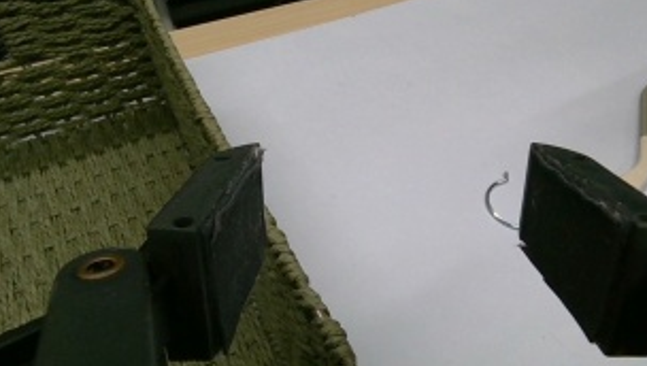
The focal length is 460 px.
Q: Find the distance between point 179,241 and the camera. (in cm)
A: Roughly 7.4cm.
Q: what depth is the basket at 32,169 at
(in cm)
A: Roughly 34.9cm.
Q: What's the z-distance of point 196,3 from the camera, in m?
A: Roughly 1.786m.
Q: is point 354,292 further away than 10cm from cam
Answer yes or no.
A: Yes.
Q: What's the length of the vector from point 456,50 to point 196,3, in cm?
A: Roughly 156.1cm.
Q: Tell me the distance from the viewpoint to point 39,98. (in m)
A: Roughly 0.353m.
